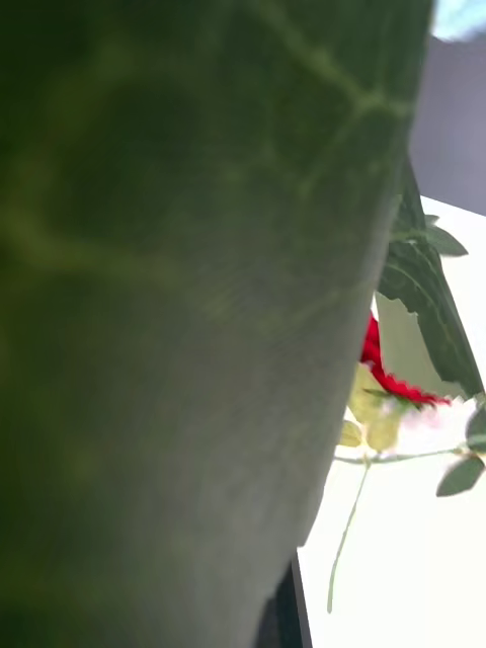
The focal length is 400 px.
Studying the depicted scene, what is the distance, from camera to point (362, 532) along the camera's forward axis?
0.43 metres

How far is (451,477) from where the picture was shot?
1.334 feet

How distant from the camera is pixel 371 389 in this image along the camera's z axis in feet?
1.44

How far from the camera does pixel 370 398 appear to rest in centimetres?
44.0

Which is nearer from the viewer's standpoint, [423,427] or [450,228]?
[423,427]

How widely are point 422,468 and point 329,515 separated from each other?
11.7 cm

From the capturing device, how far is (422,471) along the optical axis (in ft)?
1.38

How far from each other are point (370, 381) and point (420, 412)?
0.221ft

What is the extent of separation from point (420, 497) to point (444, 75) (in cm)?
56.3

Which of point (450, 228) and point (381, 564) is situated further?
point (450, 228)

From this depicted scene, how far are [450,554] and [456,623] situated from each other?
2.22 inches

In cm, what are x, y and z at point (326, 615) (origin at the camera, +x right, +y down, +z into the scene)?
(9.5, 31.0, 42.1)

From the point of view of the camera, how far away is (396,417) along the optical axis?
448 millimetres

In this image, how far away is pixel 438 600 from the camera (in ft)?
1.24

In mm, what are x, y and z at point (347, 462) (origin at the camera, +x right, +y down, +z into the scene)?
(128, 159, 462)

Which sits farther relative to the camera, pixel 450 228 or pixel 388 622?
pixel 450 228

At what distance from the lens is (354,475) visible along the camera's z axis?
1.484ft

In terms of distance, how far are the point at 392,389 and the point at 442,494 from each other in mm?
116

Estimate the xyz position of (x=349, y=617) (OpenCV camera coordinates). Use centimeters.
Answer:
(11.7, 30.4, 41.0)

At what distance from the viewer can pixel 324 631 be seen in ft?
1.37

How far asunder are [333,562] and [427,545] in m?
0.10
